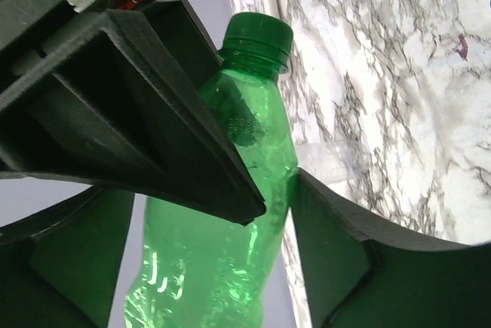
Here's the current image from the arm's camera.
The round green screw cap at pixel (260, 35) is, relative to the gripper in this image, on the right.
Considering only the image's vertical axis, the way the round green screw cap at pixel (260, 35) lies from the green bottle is up.
